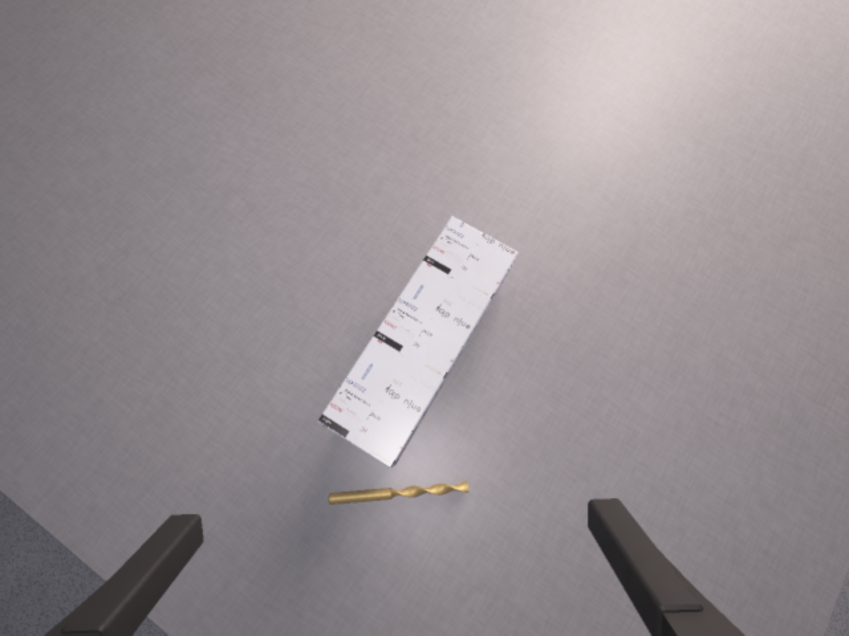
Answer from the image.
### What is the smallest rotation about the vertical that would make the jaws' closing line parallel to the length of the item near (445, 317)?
57 deg

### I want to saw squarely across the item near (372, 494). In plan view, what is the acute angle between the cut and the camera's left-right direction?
82 deg

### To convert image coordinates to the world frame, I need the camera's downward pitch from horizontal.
74 deg

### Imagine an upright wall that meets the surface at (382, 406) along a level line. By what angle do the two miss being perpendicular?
0 deg

